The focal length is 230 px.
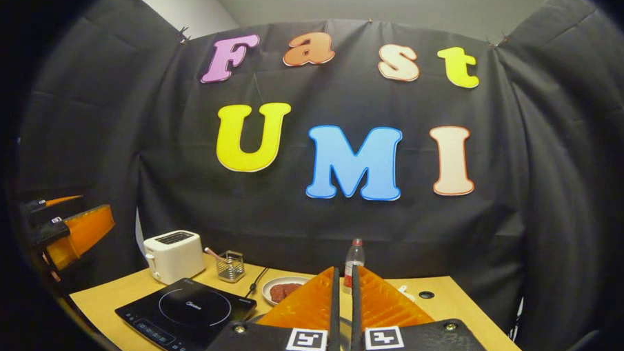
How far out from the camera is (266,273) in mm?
777

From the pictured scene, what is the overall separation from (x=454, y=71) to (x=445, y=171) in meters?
0.562

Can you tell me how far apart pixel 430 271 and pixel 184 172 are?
1146mm

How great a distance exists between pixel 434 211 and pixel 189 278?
0.948 m

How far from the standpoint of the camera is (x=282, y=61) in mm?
946

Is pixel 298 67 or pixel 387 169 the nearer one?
pixel 387 169

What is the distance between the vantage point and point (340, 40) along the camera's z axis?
3.000ft

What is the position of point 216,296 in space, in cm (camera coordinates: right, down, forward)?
(-28.1, 37.5, 49.1)

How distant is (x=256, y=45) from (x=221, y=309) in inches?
49.14

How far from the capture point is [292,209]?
841 millimetres

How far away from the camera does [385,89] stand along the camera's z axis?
82.9 centimetres

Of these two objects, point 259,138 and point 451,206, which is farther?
point 259,138

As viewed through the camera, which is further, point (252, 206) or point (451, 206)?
point (252, 206)

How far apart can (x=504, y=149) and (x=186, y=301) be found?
1.256 m

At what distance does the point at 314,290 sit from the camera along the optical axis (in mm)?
107

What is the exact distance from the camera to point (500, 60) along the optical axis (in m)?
0.670

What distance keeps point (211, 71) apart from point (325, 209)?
0.924 meters

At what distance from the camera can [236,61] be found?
0.925m

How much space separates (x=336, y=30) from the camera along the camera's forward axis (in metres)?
0.930

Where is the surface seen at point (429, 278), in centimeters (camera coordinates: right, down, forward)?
(43.6, 45.3, 67.1)

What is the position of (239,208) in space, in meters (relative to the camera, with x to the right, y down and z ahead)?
(-0.304, 0.154, 0.880)
